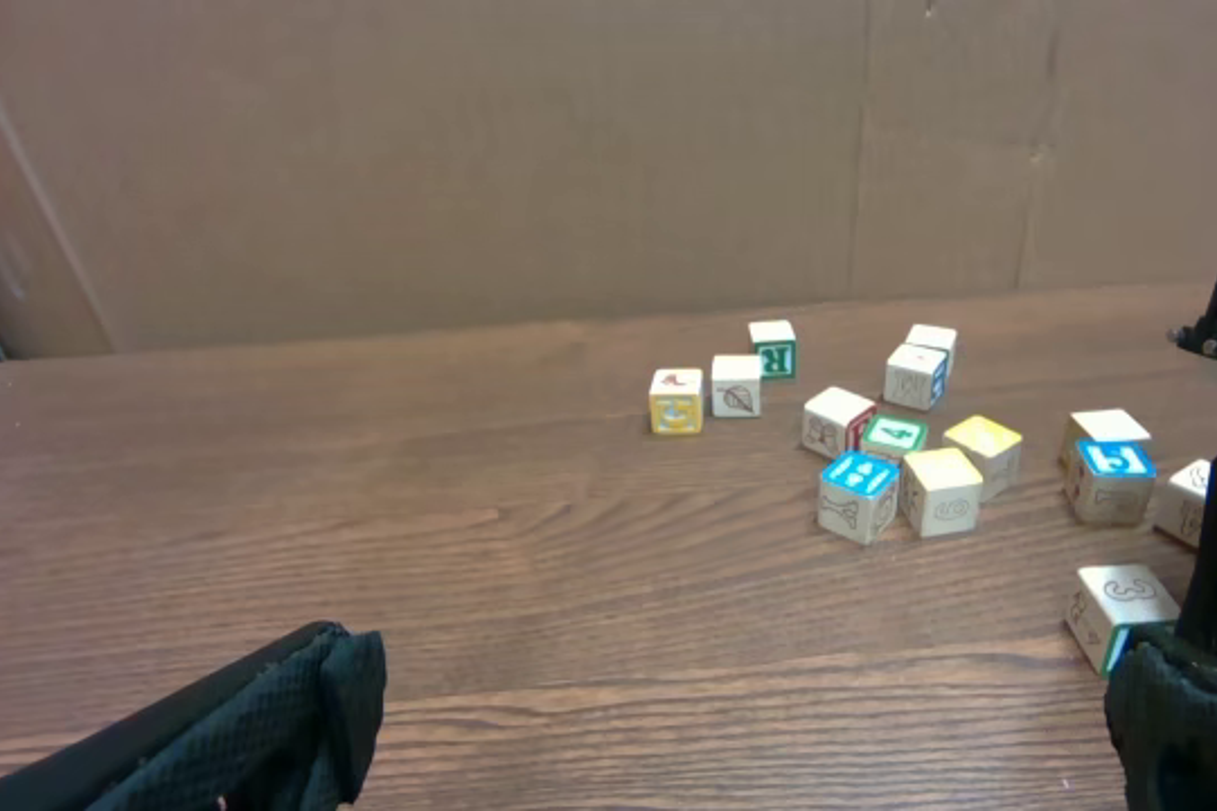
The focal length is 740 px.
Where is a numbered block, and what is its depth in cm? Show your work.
Location: (837, 408)
Endpoints: (820, 454), (847, 392)
Apparent size = √((847 − 820)² + (454 − 392)²) = 68 px
Physical size ≈ 3.9 cm
Depth = focal length × physical size / apparent size = 740 × 3.9 / 68 = 42.4 cm
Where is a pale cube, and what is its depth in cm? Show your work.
Location: (981, 438)
Endpoints: (969, 419), (1010, 483)
Apparent size = √((1010 − 969)² + (483 − 419)²) = 76 px
Physical size ≈ 4.0 cm
Depth = focal length × physical size / apparent size = 740 × 4.0 / 76 = 38.9 cm
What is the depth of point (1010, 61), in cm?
55.0
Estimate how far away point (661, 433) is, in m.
0.457
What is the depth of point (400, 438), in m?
0.468
